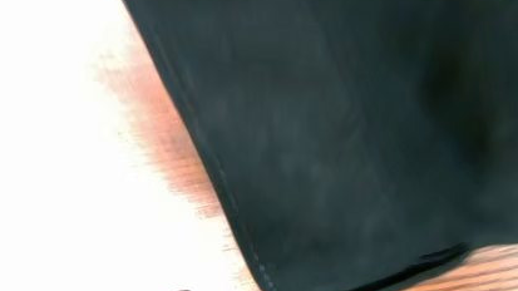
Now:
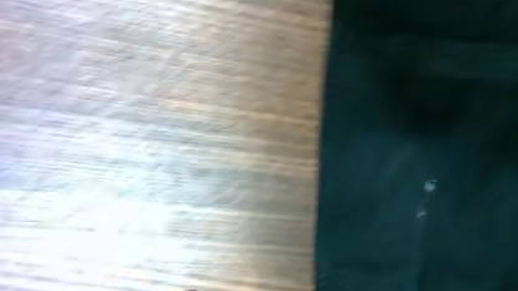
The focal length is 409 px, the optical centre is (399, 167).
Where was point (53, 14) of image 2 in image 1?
out of view
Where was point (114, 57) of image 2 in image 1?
out of view
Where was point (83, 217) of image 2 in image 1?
out of view
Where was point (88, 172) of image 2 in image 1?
out of view
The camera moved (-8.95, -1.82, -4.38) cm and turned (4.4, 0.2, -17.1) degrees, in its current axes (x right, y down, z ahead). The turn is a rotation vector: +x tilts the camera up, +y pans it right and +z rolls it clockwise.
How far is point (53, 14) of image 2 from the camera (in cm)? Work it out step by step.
In image 1: out of view, so can't triangulate
Depth ≈ 10.8 cm
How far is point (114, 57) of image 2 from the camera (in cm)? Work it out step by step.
In image 1: out of view, so can't triangulate
Depth ≈ 11.5 cm
